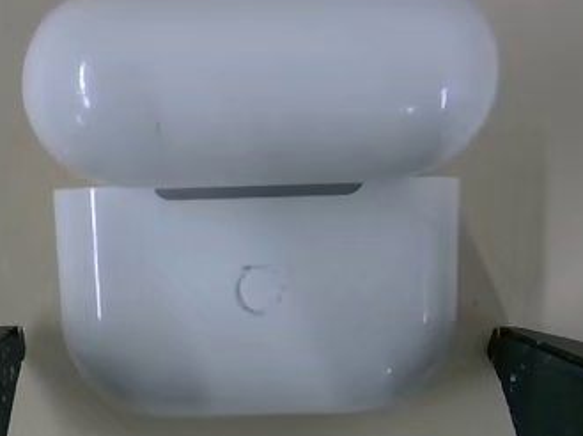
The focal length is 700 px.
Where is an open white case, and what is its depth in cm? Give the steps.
Pixel: (257, 202)
Endpoints: (55, 204), (455, 193)
Span in pixels = sqrt((455 - 55)^2 + (204 - 193)^2) = 400 px
Real span ≈ 5.3 cm
Distance = focal length * real span / span in pixels = 700 * 5.3 / 400 = 9.3 cm
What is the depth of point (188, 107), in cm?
6.8
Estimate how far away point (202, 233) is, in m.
0.087
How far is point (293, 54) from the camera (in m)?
0.069
